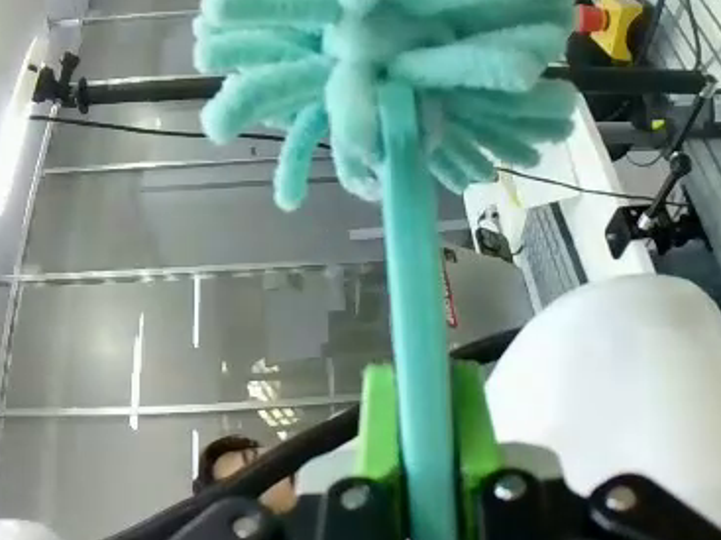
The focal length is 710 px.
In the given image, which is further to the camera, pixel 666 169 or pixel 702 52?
pixel 666 169

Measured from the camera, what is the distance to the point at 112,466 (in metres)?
2.871

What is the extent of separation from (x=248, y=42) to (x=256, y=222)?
3333 mm

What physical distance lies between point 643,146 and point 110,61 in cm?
320.7

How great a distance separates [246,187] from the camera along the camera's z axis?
11.484 feet

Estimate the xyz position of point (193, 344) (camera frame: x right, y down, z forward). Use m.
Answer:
(-0.762, 0.346, 3.162)

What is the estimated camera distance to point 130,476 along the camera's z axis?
9.410ft

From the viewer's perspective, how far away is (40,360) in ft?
9.906

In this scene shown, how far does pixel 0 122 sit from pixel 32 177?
0.327 meters

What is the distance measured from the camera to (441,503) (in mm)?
117

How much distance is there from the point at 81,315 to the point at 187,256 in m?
0.586

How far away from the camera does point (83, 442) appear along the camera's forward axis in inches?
113.78

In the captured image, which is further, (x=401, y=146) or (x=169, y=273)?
(x=169, y=273)

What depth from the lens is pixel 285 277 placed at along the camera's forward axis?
3326 millimetres

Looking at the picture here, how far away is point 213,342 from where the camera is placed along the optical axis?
3176 millimetres

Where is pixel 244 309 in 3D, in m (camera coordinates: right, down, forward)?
(-0.538, 0.185, 3.252)

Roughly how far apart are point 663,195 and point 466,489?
25.59 inches

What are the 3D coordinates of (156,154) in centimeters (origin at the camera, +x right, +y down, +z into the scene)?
(-105.2, -58.2, 349.0)

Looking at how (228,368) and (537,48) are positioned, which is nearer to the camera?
(537,48)

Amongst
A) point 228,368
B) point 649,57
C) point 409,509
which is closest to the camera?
point 409,509

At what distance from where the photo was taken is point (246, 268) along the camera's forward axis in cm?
333.0

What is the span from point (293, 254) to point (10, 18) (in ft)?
6.514

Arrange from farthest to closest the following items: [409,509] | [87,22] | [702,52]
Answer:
[87,22] > [702,52] > [409,509]
